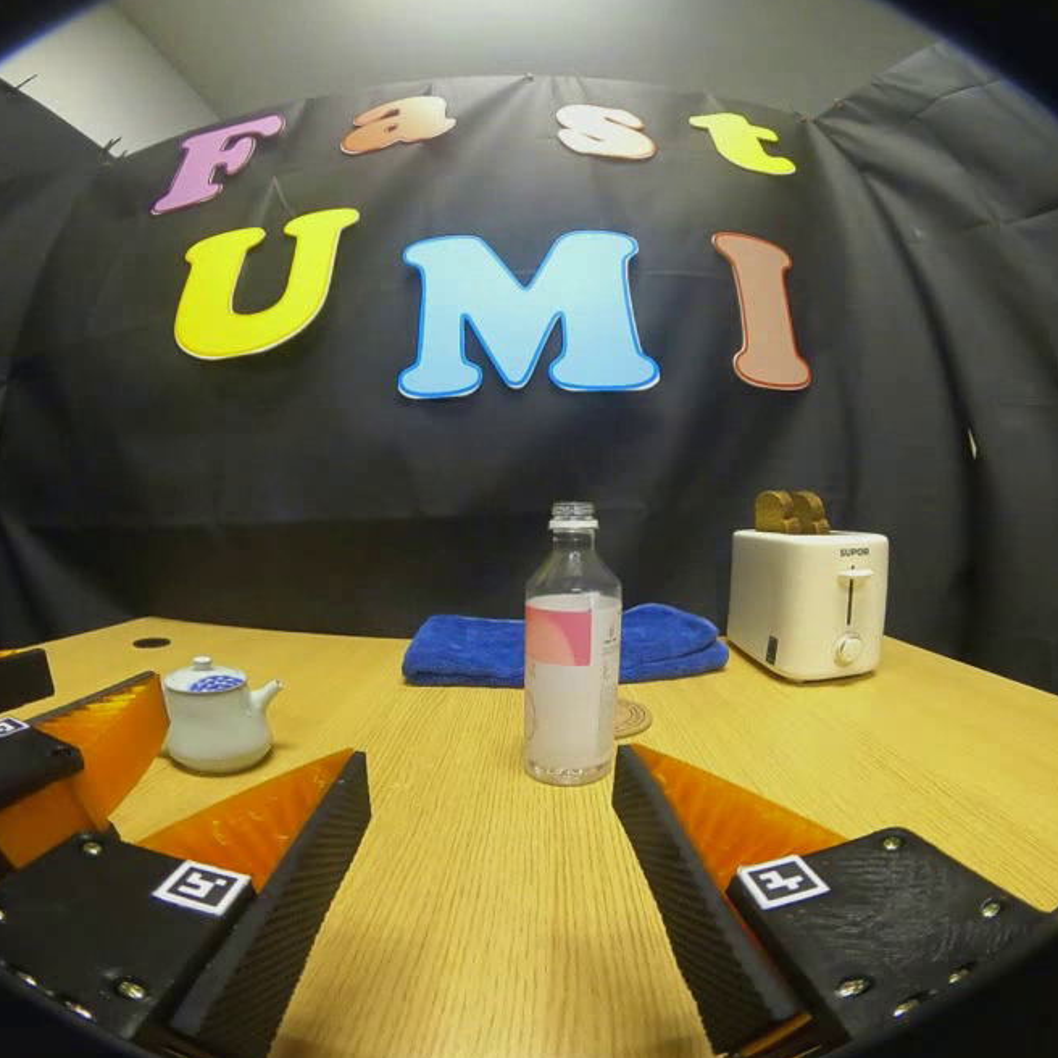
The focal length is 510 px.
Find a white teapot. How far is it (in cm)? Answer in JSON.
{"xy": [215, 707], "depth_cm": 27.3}
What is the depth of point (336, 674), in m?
0.512
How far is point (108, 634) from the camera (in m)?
0.582
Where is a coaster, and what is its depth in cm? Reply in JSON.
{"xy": [631, 715], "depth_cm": 39.1}
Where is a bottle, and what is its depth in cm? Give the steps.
Position in the image: (573, 586)
Endpoints: (526, 643), (618, 643)
Apparent size = 618 − 526 = 92 px
True size ≈ 5.3 cm
Distance from the camera = focal length × true size / apparent size = 510 × 5.3 / 92 = 29.4 cm
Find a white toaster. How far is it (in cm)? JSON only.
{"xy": [810, 578], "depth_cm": 41.5}
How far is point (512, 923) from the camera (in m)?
0.155
